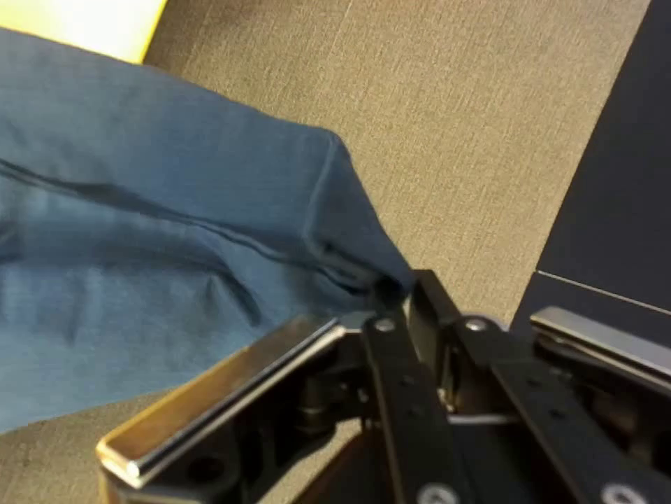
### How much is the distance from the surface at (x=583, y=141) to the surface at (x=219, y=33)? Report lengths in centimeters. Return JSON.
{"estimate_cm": 117.5}

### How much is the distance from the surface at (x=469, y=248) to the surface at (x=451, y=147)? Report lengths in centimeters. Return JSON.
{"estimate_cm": 31.0}

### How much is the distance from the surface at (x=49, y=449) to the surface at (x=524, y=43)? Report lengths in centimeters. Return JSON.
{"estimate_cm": 166.2}

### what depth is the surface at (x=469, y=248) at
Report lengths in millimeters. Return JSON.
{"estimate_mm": 1559}

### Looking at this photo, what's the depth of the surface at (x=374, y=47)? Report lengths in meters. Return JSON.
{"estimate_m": 1.309}

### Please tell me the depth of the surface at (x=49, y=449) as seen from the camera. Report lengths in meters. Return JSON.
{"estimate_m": 1.225}

